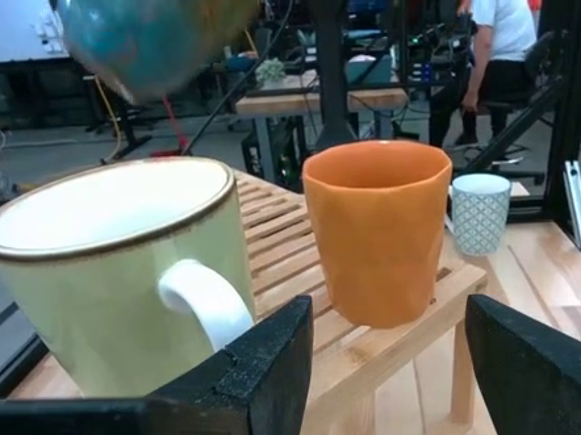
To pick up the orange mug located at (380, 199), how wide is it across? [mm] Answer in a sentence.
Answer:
The orange mug located at (380, 199) has a width of 75 mm.
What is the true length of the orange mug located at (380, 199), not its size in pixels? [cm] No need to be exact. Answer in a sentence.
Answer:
The true length of the orange mug located at (380, 199), not its pixel size, is 12 cm.
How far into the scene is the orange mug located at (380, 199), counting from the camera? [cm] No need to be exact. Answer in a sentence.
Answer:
The camera sees the orange mug located at (380, 199) at a depth of 22 cm.
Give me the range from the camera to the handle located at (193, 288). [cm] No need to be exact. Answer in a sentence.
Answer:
The handle located at (193, 288) appears at a camera distance of 14 cm.
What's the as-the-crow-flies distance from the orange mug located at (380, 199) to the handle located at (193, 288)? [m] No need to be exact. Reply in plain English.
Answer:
Straight-line distance, the orange mug located at (380, 199) to the handle located at (193, 288): 0.11 m.
